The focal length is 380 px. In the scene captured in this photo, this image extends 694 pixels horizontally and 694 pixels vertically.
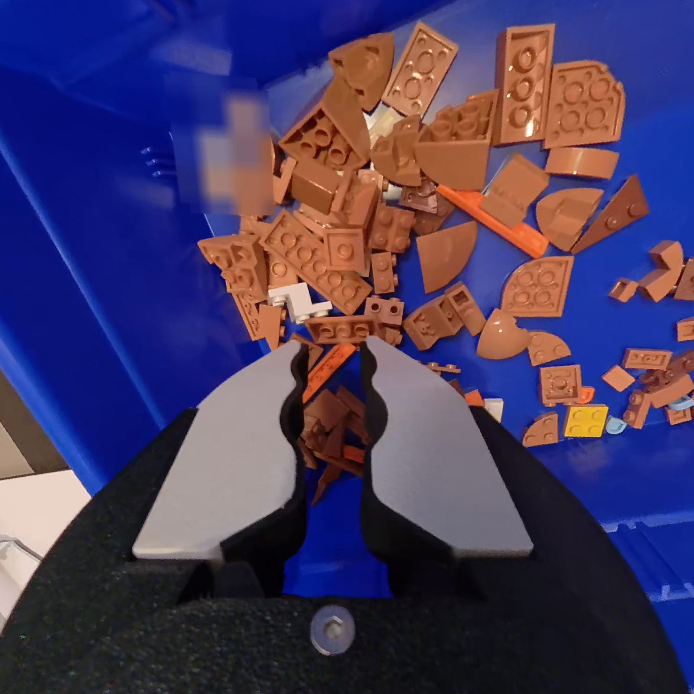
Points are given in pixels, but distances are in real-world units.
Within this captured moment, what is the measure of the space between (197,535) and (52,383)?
0.055 metres

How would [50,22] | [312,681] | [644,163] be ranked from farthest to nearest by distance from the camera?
[644,163]
[50,22]
[312,681]

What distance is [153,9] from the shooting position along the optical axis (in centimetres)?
9.6

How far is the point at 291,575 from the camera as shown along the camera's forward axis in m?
0.158

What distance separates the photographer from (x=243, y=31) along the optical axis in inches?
4.52

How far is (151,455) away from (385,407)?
54mm

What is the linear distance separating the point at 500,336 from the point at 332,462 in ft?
0.328

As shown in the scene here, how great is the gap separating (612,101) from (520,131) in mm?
29

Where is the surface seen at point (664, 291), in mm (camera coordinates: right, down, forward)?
(121, -20, 150)

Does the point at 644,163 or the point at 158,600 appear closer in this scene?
the point at 158,600

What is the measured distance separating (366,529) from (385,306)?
10.3cm

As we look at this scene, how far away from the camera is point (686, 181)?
0.145 metres

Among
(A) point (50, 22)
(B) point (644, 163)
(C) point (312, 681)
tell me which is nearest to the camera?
(C) point (312, 681)

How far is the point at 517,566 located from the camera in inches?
2.33

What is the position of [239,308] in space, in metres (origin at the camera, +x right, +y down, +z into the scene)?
(-0.049, -0.016, 0.171)

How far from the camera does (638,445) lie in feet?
0.556

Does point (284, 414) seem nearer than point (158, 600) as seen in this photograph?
No

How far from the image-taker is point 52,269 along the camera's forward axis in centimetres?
9.3

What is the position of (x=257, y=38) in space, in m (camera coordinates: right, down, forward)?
(-0.027, -0.091, 0.119)

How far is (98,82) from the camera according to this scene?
113mm

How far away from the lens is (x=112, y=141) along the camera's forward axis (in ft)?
0.407

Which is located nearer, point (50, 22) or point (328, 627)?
point (328, 627)

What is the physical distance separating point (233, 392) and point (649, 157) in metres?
0.165
